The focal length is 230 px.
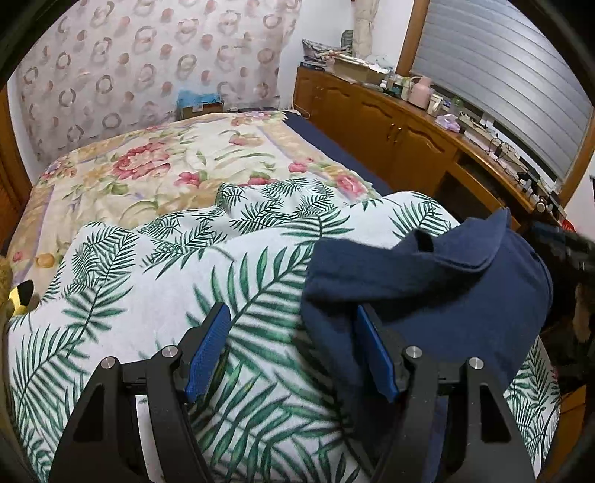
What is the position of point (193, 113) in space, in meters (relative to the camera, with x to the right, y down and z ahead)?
(-0.640, -0.900, 1.214)

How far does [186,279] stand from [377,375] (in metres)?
0.13

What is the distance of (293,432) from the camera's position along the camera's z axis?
0.331 ft

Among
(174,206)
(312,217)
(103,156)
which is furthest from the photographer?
(103,156)

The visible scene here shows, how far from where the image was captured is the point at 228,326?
116 mm

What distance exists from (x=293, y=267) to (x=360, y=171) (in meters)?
0.76

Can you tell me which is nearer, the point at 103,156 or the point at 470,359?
the point at 470,359

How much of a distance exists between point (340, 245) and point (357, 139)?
150.5cm

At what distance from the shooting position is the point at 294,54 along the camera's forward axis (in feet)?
4.62

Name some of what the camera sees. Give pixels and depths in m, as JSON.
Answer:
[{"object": "leaf-printed white blanket", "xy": [149, 297], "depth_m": 0.136}, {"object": "half-folded navy cloth garment", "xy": [427, 297], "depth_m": 0.127}]

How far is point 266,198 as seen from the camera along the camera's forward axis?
0.53 metres

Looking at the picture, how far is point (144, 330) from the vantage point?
4.78 inches

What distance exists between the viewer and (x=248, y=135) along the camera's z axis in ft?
2.78

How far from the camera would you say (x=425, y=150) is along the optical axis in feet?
3.28

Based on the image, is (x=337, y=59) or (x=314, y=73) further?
(x=314, y=73)

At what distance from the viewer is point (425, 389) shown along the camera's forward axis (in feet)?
0.18

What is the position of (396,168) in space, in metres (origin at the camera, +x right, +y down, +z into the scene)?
(0.621, -0.496, 1.213)

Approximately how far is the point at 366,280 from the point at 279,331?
6.2 centimetres
